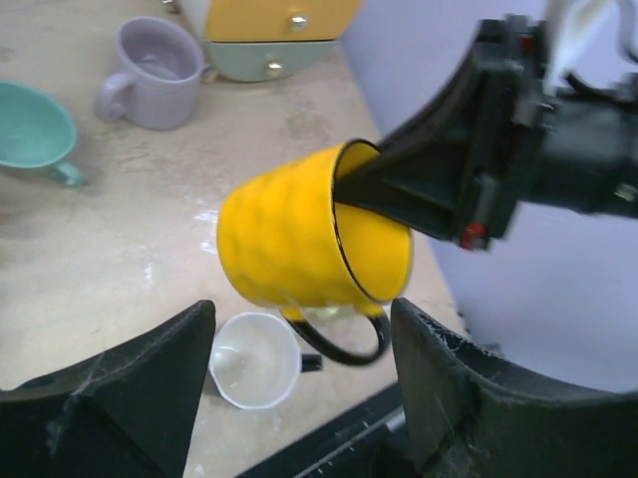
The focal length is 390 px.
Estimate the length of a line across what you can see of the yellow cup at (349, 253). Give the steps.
Real span ≈ 10.4 cm
Opposite edges: (244, 297), (409, 230)
Apparent span = sqrt((409 - 244)^2 + (297 - 230)^2) = 178 px
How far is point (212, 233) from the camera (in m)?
0.48
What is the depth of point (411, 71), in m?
0.67
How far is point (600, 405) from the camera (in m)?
0.04
